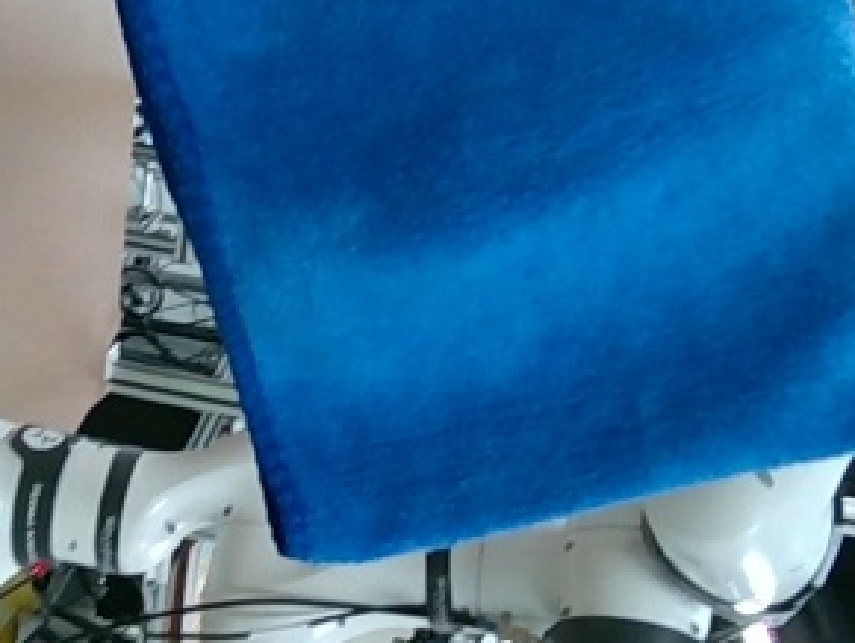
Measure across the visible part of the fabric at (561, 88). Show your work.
Actual span: about 14.9 cm
Edge pixels: (169, 178), (850, 22)
Span in the image = sqrt((850 - 169)^2 + (178 - 22)^2) = 699 px
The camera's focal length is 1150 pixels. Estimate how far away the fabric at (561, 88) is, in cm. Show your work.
Depth = focal length * actual span / span in the image = 1150 * 14.9 / 699 = 24.5 cm
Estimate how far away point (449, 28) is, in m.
0.241
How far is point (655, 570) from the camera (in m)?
0.769
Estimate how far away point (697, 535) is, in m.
0.746
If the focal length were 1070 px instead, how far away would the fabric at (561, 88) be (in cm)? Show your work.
Depth = focal length * actual span / span in the image = 1070 * 14.9 / 699 = 22.8 cm
